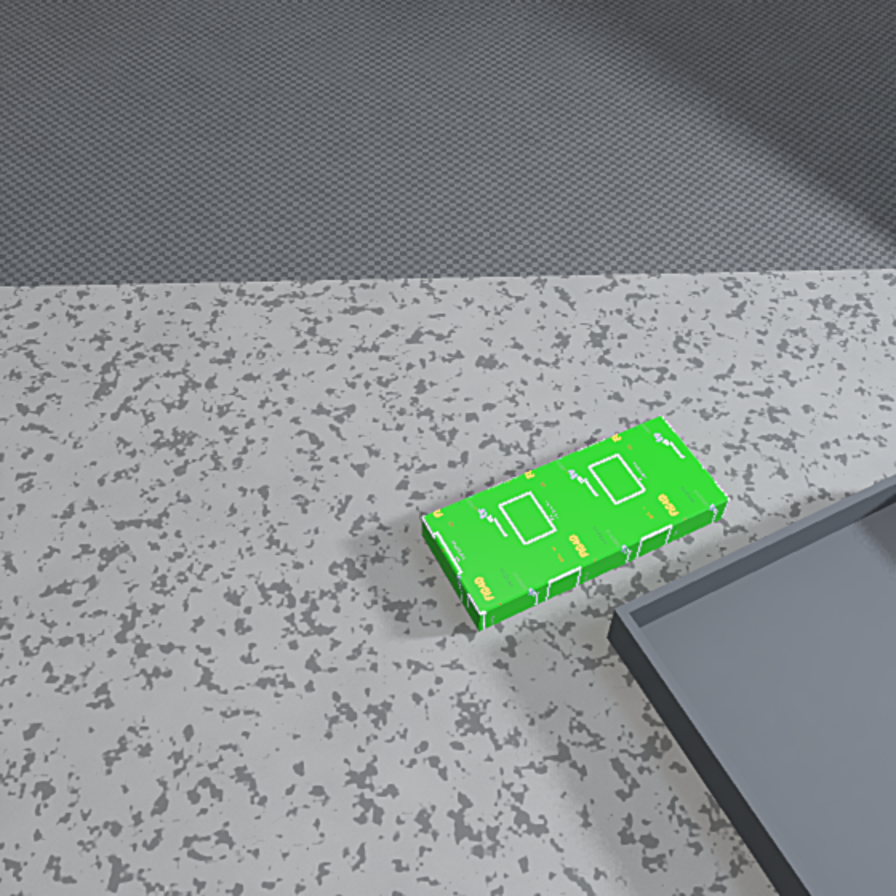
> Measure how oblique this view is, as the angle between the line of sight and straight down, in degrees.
about 37°
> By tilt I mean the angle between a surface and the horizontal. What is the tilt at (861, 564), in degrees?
about 0°
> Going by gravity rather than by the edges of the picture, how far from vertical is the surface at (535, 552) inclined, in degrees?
about 90°
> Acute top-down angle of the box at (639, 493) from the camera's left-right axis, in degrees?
about 27°
